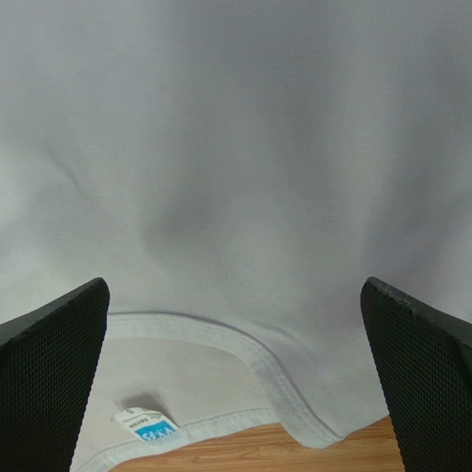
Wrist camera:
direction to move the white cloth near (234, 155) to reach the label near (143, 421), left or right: left
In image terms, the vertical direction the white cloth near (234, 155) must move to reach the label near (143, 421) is down.
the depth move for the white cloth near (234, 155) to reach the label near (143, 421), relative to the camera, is farther
